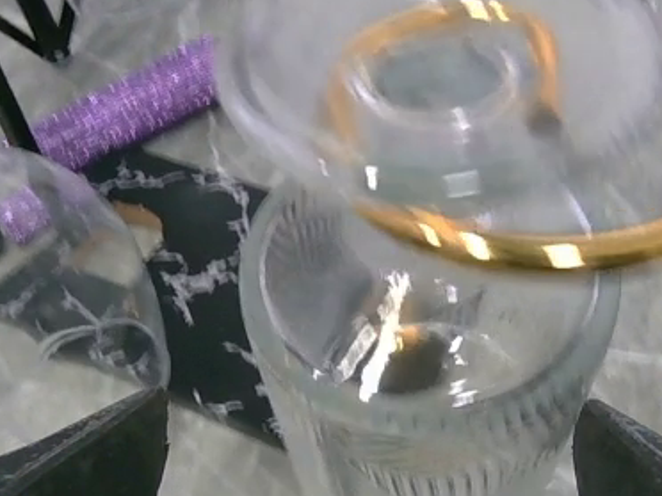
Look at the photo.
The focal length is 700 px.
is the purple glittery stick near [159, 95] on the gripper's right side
no
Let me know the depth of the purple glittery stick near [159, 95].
roughly 18.0 inches
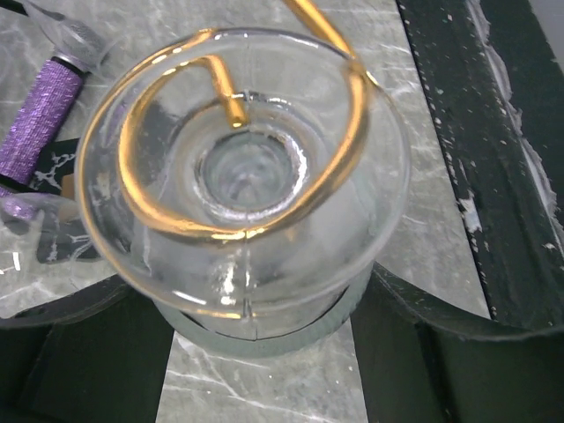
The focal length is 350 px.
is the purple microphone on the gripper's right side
no
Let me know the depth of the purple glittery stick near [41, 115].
roughly 15.5 inches
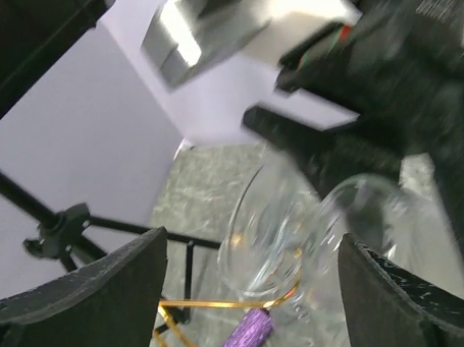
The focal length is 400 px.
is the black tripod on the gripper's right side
no
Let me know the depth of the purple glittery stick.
roughly 21.7 inches
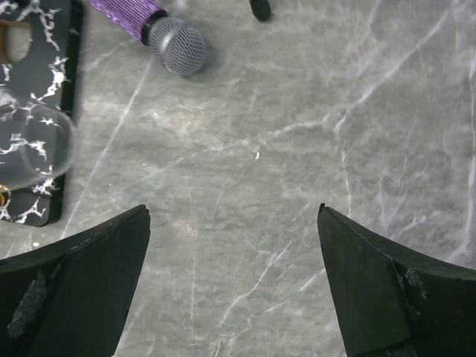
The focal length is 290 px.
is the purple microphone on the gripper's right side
no
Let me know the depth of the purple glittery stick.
roughly 11.2 inches
